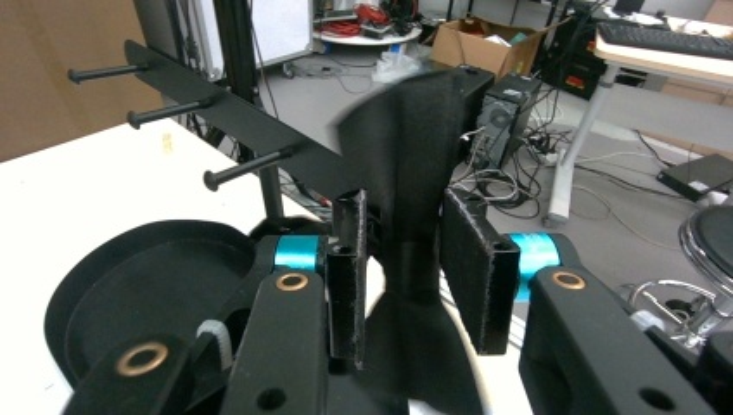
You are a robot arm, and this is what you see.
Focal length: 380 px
Pixel (602,118): less than 0.94 metres from camera?
[a] Yes [b] No
b
Pixel (360,166): less than 0.049 metres from camera?
[a] Yes [b] No
b
Pixel (500,189): less than 3 metres from camera?
[a] No [b] Yes
b
